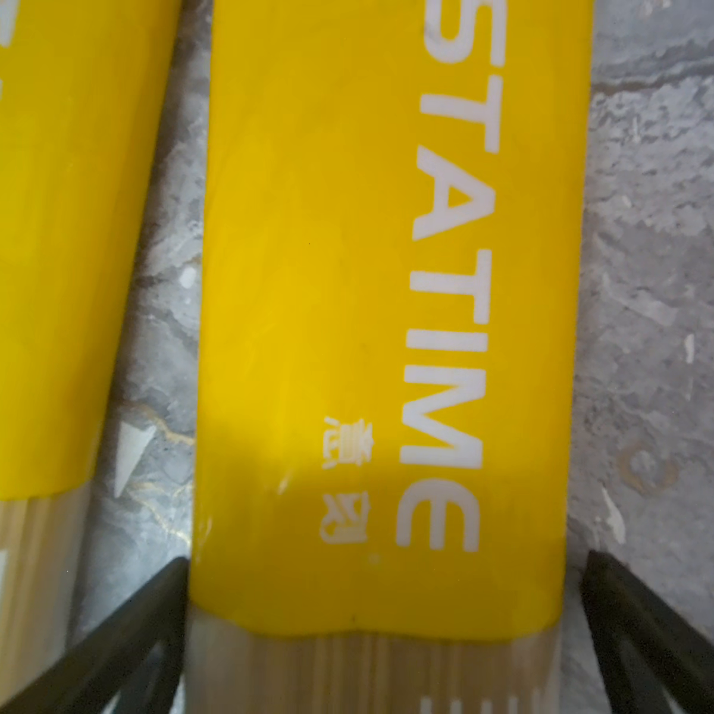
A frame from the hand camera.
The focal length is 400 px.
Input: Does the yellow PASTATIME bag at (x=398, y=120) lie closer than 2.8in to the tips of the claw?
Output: No
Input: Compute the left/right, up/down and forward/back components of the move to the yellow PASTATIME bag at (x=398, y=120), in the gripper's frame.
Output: Right: 0.1in / up: 3.5in / forward: 0.9in
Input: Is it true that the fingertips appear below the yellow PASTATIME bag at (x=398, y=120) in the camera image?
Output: Yes
